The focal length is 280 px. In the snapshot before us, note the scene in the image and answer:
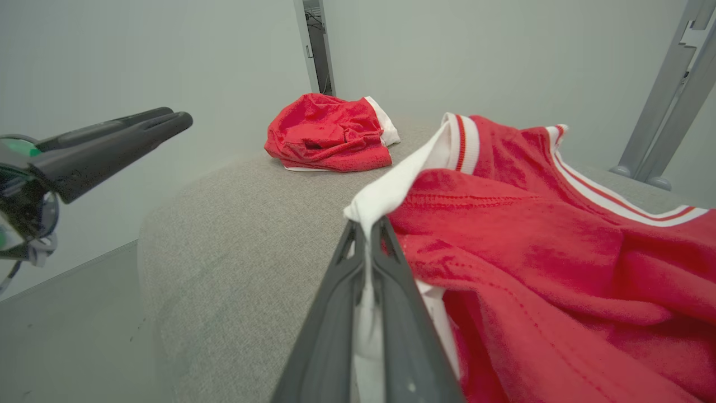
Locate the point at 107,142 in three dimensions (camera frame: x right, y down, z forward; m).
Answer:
(-0.137, -0.032, 0.147)

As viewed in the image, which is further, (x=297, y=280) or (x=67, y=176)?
(x=297, y=280)

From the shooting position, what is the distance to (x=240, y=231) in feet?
1.01

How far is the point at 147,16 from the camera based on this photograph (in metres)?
0.60

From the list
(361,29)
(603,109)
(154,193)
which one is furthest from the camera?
(361,29)

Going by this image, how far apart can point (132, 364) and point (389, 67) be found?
3.261 feet

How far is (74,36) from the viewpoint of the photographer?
1.764 ft

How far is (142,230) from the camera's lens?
0.38 meters

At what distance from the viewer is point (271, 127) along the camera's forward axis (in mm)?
396

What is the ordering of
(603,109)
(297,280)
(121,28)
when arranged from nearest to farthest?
(297,280) → (603,109) → (121,28)

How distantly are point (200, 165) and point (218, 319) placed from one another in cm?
68.4

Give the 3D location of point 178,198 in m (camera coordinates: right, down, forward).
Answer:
(-0.260, -0.002, 0.397)

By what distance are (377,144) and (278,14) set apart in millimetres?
630

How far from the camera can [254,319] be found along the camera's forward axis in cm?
22.1

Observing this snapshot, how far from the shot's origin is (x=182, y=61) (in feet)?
2.19

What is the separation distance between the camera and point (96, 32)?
556 millimetres

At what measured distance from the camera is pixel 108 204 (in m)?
0.69

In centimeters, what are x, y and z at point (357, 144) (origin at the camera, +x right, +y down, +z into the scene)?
(0.0, -7.3, 36.7)

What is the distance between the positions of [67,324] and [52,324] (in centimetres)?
3.0

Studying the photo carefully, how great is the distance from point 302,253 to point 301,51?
2.505 feet

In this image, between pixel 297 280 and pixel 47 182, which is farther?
pixel 297 280

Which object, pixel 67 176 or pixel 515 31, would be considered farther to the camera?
pixel 515 31

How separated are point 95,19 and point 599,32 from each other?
3.271ft
